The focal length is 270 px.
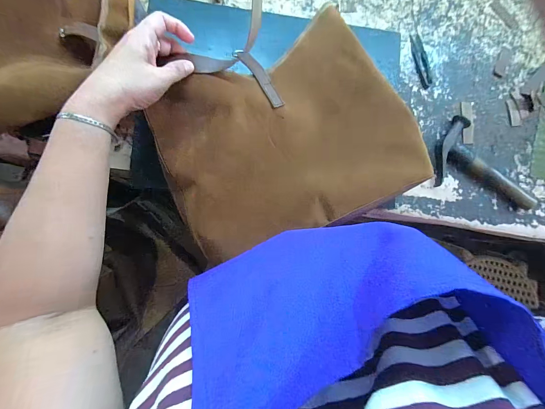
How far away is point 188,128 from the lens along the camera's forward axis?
34.2 centimetres

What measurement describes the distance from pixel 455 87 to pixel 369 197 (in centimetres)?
32.5

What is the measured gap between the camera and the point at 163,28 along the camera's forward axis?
0.29 m

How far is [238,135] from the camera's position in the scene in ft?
1.15

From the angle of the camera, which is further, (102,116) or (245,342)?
(102,116)

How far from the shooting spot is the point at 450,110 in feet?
1.64

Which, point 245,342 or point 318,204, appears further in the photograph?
point 318,204

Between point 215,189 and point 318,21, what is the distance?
27.9 centimetres

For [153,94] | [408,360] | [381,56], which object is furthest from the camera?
[381,56]

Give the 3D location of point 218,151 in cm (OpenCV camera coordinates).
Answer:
(-6.9, -6.7, 34.9)

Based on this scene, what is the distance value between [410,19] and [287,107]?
0.34 metres

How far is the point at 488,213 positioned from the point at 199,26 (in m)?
0.58

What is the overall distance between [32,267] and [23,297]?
0.075 feet

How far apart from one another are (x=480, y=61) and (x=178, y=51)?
54.1 cm

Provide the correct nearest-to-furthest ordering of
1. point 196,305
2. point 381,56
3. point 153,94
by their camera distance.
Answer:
point 196,305 < point 153,94 < point 381,56

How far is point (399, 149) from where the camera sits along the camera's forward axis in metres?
0.37

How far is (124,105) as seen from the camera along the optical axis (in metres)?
0.27

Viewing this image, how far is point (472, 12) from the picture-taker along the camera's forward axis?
0.52 m

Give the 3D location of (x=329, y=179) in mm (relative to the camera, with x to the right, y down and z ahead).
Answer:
(76, -34, 365)

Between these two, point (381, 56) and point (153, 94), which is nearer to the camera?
point (153, 94)

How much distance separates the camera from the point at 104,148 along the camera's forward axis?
0.861 feet

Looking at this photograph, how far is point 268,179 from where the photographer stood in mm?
362

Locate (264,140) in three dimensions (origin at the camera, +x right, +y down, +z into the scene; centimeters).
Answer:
(-1.1, -8.4, 36.2)
